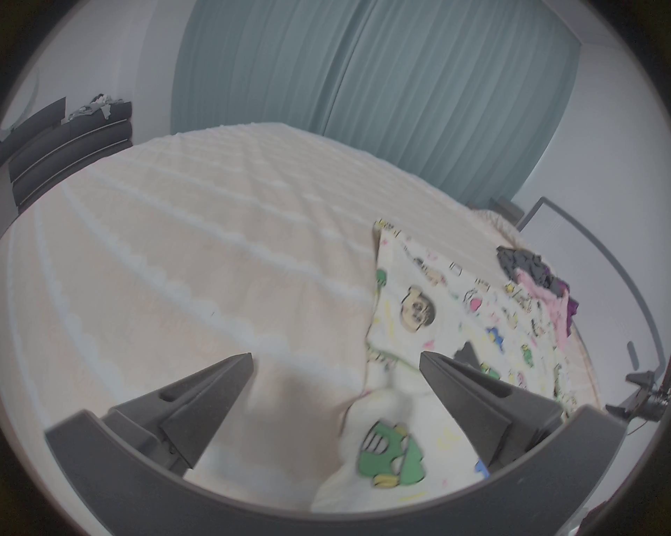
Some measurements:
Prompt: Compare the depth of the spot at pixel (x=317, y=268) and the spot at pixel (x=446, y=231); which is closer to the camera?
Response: The spot at pixel (x=317, y=268), it seems.

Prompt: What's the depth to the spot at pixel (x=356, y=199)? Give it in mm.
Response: 343 millimeters, roughly.

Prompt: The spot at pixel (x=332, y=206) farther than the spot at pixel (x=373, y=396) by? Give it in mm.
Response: Roughly 175 millimeters farther from the camera.

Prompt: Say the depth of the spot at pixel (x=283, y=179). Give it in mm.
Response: The depth is 303 millimeters.

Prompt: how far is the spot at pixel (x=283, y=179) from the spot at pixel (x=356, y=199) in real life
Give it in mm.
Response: approx 144 millimeters

